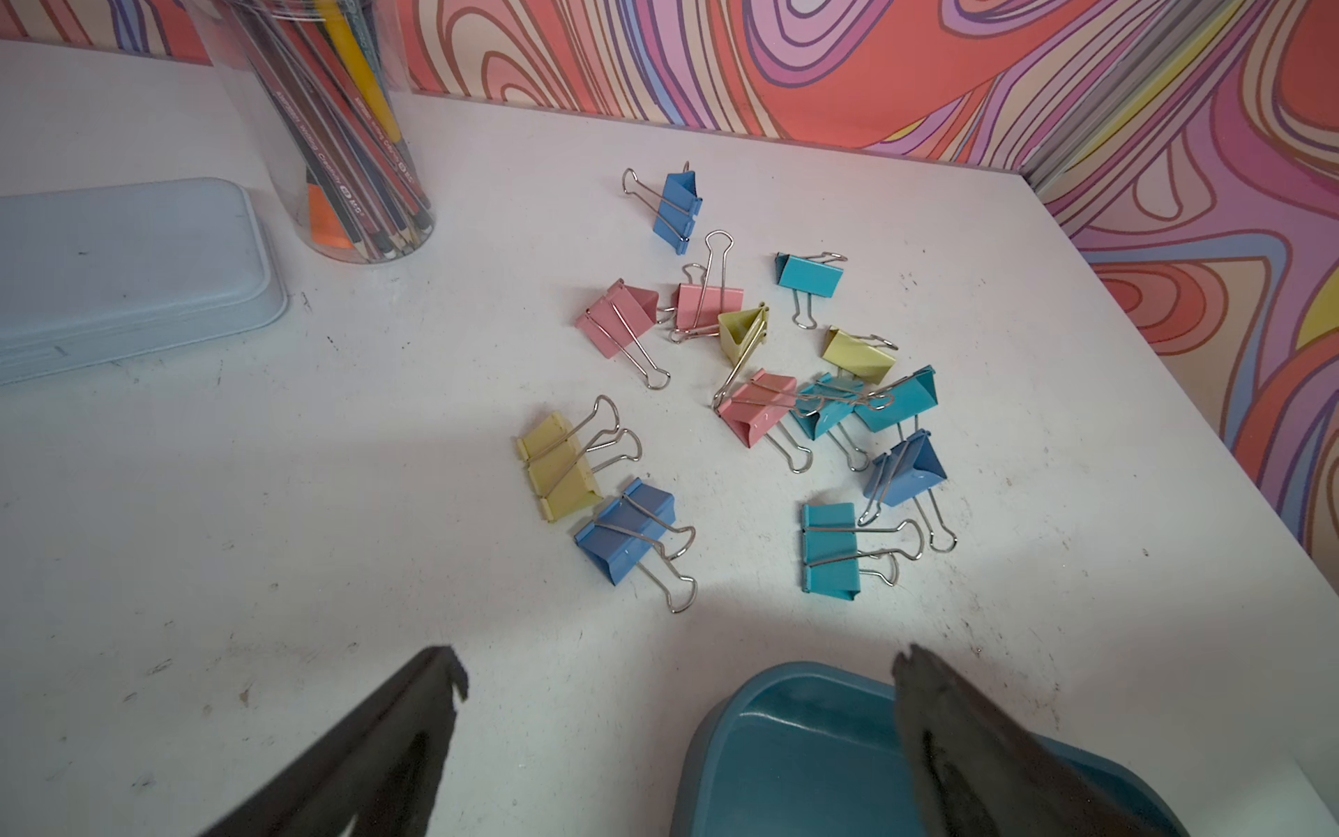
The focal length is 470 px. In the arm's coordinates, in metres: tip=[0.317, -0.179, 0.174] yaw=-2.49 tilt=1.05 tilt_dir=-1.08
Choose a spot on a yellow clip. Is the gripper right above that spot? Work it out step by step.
Yellow clip: at (848, 350)
Where the gripper would land: (580, 704)
Offset right in the image ≈ 0.184 m
Offset up in the image ≈ 0.225 m
Image right, in the arm's axes = (cos(yaw), sin(yaw)) = (cos(-2.49), sin(-2.49)) = (-0.795, -0.606)
Image up, in the arm's axes = (-sin(yaw), cos(yaw)) = (0.606, -0.795)
Move = offset right · image right + offset up · image up = 0.184 · (-0.795, -0.606) + 0.225 · (0.606, -0.795) = (-0.010, -0.290) m
New position = tip + move = (0.317, -0.179) + (-0.010, -0.290) = (0.307, -0.469) m
Length of the move = √((-0.010)² + (-0.290)²) = 0.290 m
Lined up (within 0.02 m)? 0.290 ≥ 0.02, so no
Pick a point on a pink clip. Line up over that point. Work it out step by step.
Pink clip: at (760, 402)
Where the gripper would land: (580, 704)
Offset right in the image ≈ 0.102 m
Offset up in the image ≈ 0.165 m
Image right, in the arm's axes = (cos(yaw), sin(yaw)) = (cos(-2.49), sin(-2.49)) = (-0.795, -0.606)
Image up, in the arm's axes = (-sin(yaw), cos(yaw)) = (0.606, -0.795)
Move = offset right · image right + offset up · image up = 0.102 · (-0.795, -0.606) + 0.165 · (0.606, -0.795) = (0.019, -0.193) m
New position = tip + move = (0.317, -0.179) + (0.019, -0.193) = (0.336, -0.372) m
Length of the move = √(0.019² + (-0.193)²) = 0.194 m
Already lined up (within 0.02 m)? 0.194 ≥ 0.02, so no
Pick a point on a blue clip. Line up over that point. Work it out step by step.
Blue clip: at (909, 396)
Where the gripper would land: (580, 704)
Offset right in the image ≈ 0.202 m
Offset up in the image ≈ 0.171 m
Image right, in the arm's axes = (cos(yaw), sin(yaw)) = (cos(-2.49), sin(-2.49)) = (-0.795, -0.606)
Image up, in the arm's axes = (-sin(yaw), cos(yaw)) = (0.606, -0.795)
Move = offset right · image right + offset up · image up = 0.202 · (-0.795, -0.606) + 0.171 · (0.606, -0.795) = (-0.057, -0.258) m
New position = tip + move = (0.317, -0.179) + (-0.057, -0.258) = (0.260, -0.437) m
Length of the move = √((-0.057)² + (-0.258)²) = 0.264 m
Already lined up (within 0.02 m)? 0.264 ≥ 0.02, so no
